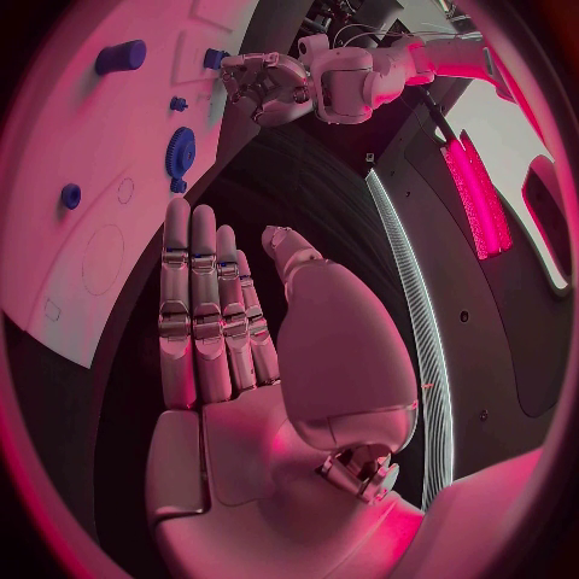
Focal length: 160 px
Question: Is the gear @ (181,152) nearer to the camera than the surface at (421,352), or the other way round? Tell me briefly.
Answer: The gear @ (181,152) is nearer.

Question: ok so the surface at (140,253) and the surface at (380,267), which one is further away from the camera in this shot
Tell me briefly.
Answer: I'd go with the surface at (380,267).

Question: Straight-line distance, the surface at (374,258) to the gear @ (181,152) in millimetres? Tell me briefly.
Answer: roughly 1403 millimeters

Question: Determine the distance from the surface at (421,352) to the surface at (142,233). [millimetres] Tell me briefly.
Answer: The distance is about 1607 millimeters.

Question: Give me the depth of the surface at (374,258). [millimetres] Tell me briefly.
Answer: It's roughly 1242 millimeters from the lens.

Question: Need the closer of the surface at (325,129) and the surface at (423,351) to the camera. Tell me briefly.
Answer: The surface at (423,351) is the nearer one.

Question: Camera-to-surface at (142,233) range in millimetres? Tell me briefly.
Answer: Roughly 174 millimeters.

